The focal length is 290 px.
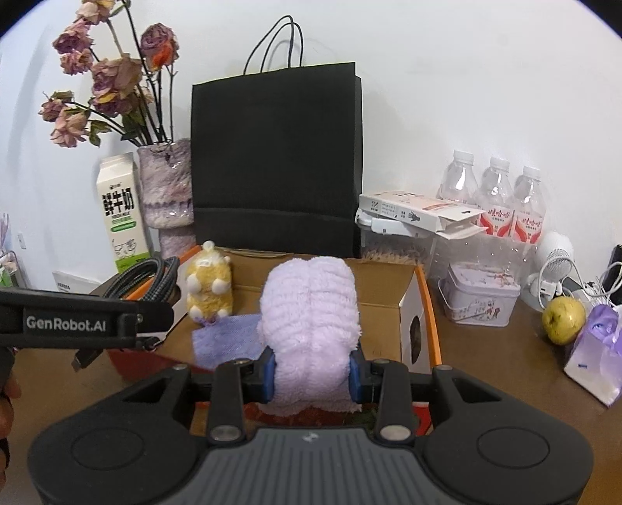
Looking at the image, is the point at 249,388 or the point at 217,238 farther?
the point at 217,238

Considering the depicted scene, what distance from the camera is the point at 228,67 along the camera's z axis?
39.9cm

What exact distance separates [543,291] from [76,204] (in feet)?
3.907

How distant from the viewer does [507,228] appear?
1.198 ft

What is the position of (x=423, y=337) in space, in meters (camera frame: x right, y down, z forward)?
(0.109, 0.055, 0.263)

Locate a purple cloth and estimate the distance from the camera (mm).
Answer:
[226,338], 323 mm

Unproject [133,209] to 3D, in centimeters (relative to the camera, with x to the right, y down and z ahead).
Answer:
(-30.9, -12.4, 42.3)

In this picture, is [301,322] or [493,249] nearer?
[301,322]

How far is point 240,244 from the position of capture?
0.427 meters

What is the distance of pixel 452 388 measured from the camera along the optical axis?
0.073 meters

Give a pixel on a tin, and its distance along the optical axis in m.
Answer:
(480,295), 0.340 m

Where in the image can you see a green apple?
[564, 315]

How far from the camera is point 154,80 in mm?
293

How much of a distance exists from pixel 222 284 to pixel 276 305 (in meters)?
0.200

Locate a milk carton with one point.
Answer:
(123, 218)

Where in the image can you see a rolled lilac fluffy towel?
(309,311)

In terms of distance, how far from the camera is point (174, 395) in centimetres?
7.0

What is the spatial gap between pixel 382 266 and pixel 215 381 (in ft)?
1.061

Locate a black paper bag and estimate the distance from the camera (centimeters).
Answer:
[278,163], 35.7 centimeters

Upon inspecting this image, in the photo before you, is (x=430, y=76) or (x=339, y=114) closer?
(x=339, y=114)

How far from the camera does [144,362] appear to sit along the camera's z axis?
0.751 feet

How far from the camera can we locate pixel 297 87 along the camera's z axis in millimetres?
301

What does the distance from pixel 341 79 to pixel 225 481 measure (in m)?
0.363
